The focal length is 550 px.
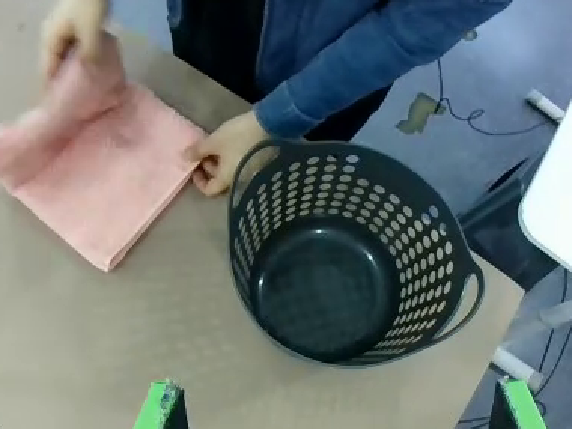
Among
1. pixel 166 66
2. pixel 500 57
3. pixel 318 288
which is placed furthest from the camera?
pixel 500 57

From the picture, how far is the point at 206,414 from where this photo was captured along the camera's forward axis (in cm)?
66.1

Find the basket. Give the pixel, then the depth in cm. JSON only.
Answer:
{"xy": [339, 261], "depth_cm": 74.7}

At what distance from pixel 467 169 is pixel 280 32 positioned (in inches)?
54.28

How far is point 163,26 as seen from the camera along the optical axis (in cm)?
193.7

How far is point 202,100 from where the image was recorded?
0.823 metres

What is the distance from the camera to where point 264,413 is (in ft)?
2.190

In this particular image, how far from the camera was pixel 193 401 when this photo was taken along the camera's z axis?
66.5 centimetres

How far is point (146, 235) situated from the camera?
73.9 cm

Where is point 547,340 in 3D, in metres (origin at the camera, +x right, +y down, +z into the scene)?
(0.879, 0.418, 1.648)

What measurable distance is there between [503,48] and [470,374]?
178.6 cm

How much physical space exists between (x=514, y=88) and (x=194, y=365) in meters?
1.839

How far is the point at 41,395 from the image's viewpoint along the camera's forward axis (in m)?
0.647

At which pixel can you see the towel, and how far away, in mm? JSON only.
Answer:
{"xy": [92, 170], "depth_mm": 734}

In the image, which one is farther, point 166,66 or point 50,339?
point 166,66

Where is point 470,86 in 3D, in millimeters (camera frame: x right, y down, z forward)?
(712, -508, 1999)

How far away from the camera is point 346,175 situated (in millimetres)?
641

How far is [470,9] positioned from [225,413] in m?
0.566
